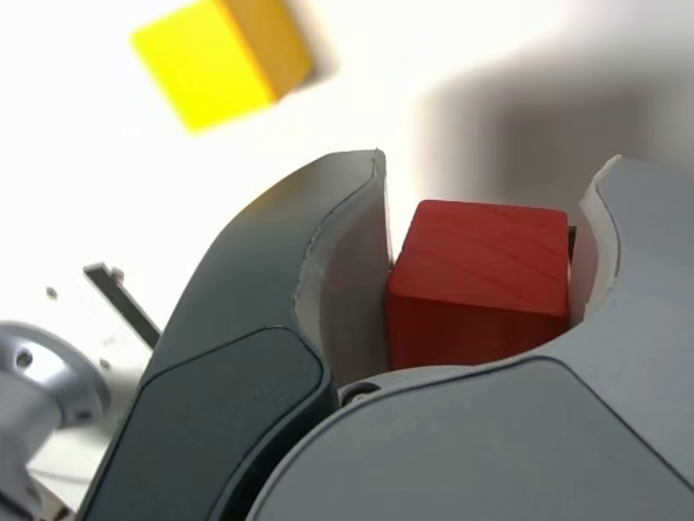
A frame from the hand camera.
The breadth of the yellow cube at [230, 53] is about 3.7 cm.
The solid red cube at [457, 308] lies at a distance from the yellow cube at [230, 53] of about 11.5 cm.
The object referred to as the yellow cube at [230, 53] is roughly 5.3 cm long.
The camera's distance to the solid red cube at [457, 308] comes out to 10.8 cm.
